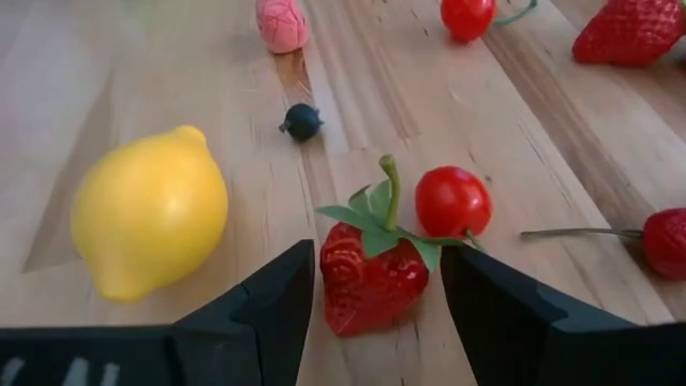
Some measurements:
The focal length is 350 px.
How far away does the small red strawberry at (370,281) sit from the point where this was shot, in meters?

0.10 meters

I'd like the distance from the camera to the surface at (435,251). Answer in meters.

0.11 meters

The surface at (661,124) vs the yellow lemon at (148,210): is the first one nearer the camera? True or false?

False

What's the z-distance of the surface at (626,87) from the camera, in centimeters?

15 centimeters

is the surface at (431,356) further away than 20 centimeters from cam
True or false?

False

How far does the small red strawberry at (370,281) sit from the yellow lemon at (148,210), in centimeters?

7 centimeters

